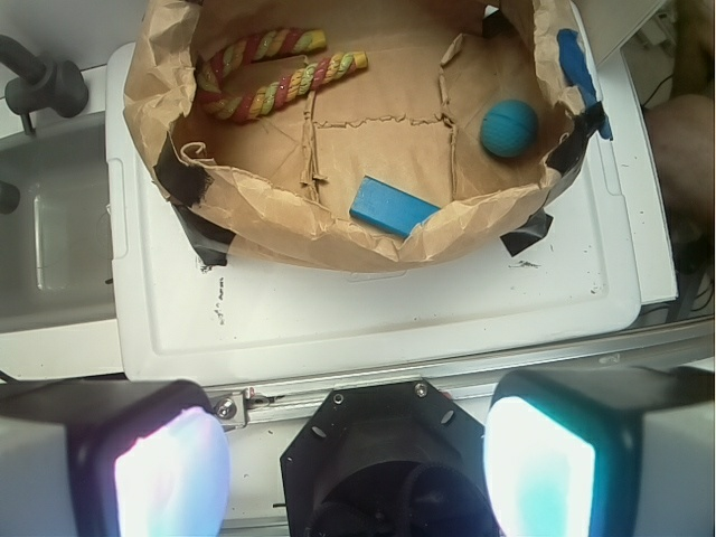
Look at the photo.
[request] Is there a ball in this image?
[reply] Yes.
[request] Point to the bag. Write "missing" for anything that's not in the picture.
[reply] <157, 95>
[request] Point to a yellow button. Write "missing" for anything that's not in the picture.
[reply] missing
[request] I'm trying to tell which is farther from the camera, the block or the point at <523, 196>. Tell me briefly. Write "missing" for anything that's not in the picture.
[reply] That would be the block.
